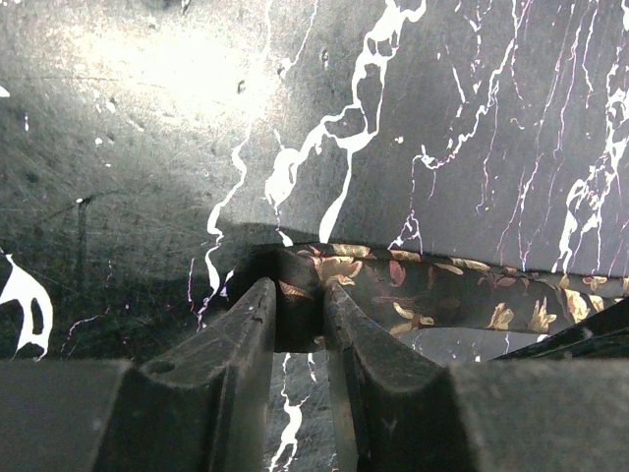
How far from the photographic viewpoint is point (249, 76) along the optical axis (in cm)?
13.7

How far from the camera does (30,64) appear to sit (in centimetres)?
10.5

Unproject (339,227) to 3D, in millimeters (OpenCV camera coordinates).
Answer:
(10, -3, 173)

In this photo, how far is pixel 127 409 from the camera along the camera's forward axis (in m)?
0.034

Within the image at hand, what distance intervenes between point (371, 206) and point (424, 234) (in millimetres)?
38

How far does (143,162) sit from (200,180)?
0.018m

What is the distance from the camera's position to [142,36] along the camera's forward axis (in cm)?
11.7

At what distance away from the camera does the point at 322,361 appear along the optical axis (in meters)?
0.185

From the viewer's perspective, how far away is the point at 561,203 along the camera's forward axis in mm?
267

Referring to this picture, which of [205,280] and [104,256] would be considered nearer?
[104,256]

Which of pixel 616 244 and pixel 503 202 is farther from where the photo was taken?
pixel 616 244

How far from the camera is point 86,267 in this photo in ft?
0.404

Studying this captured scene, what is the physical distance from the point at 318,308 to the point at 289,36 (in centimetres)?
9.3

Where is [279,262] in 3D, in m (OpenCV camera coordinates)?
(-0.012, 0.009, 0.151)

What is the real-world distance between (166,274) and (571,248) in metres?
0.270

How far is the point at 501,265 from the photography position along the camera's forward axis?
24.6cm

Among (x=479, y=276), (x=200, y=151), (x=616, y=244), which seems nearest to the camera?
(x=200, y=151)
